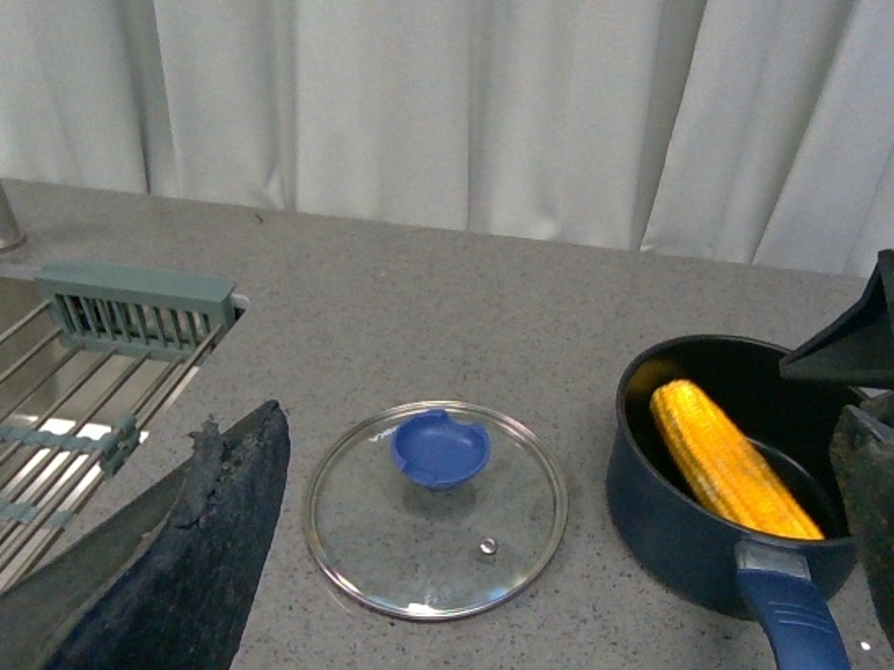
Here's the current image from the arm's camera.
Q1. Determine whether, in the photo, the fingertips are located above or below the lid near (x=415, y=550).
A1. In the photo, the fingertips are above the lid near (x=415, y=550).

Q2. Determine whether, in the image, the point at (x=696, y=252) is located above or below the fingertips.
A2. The point at (x=696, y=252) appears above the fingertips in the image.

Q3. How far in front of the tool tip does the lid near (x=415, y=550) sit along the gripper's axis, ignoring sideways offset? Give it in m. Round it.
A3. Looks like 0.19 m.

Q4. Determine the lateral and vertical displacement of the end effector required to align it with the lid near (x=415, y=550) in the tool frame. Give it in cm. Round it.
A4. It's 6 cm to the left and 25 cm down.

